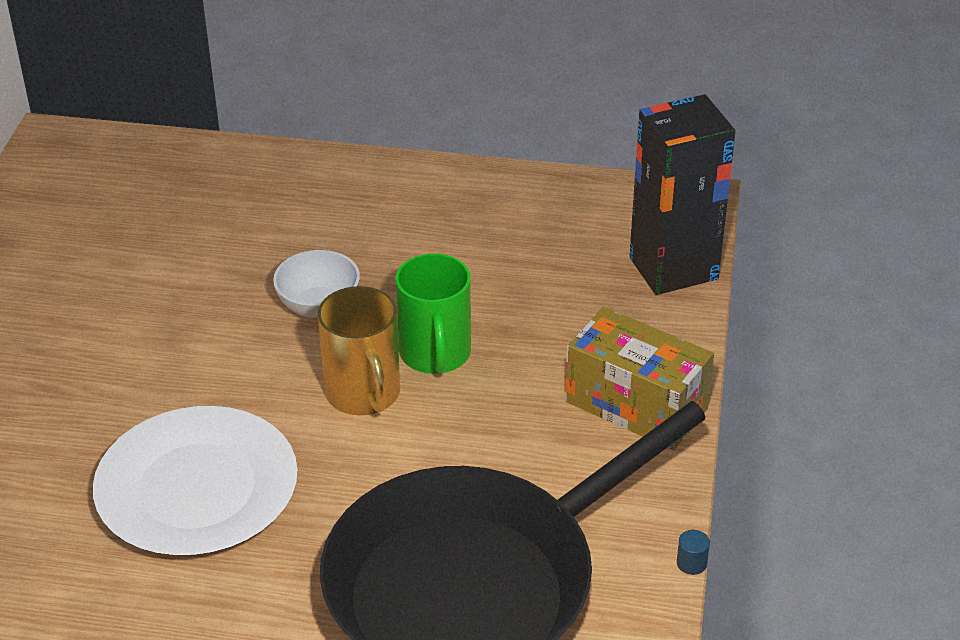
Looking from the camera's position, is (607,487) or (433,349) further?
(433,349)

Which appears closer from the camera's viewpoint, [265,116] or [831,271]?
[831,271]

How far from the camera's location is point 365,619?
1.532 meters

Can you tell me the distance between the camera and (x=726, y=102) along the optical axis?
377.6cm

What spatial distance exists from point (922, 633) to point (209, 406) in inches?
56.17

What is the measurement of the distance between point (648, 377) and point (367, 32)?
8.142 feet

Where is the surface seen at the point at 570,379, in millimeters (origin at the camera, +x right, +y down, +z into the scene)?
(90, 59, 1716)

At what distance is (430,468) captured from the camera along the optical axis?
1.612 m

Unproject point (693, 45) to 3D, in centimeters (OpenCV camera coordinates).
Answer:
(48.7, -62.6, 394.6)

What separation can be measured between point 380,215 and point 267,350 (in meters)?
0.250

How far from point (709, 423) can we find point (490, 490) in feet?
0.816

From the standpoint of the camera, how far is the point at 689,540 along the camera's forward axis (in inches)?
61.54

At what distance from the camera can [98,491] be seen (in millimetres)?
1634

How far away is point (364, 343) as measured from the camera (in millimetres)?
1665

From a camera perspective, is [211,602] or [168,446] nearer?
[211,602]

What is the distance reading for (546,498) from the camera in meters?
1.587

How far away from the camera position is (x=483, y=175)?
2024 millimetres

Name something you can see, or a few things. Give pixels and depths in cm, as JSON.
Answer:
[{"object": "pan", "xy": [471, 550], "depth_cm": 159.1}, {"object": "mug", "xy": [359, 360], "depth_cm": 167.9}]
